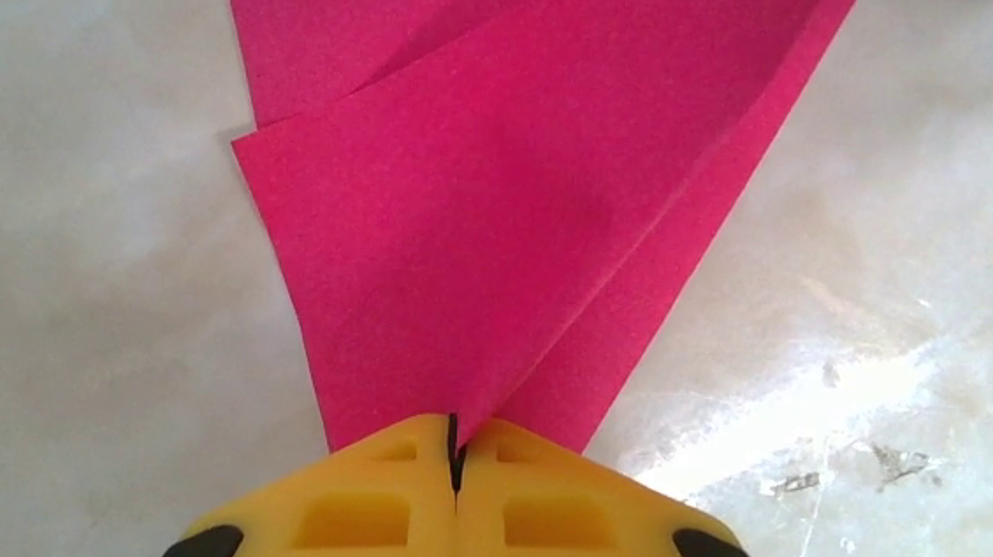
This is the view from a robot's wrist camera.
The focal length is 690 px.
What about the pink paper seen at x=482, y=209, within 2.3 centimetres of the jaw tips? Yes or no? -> no
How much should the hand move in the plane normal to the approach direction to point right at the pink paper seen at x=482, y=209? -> right by 0.3 centimetres and up by 2.7 centimetres
